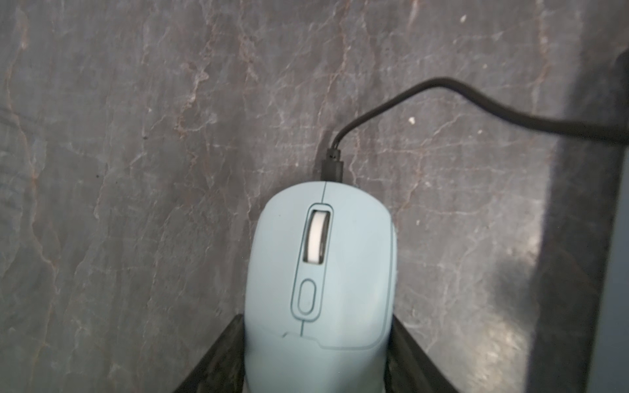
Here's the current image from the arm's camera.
Is point x=177, y=339 farther from the camera than point x=294, y=219, or is it the other way around?
point x=177, y=339
How far off is point x=86, y=359 from whoever took this picture? I need it in centimetres. Leave out the unit.
14.2
Find the depth of the pale blue mouse at pixel x=319, y=271. I need it in centimetres. Leave out the unit.
7.6
Compared with point x=431, y=93, is point x=165, y=359 closer to the camera?
no
Find the depth of point x=358, y=40. I need it in centimetres. Leave out the unit.
10.9
Where along the depth axis is point x=516, y=374, counting from the camera? I need it in centimetres. Leave out the unit.
8.9
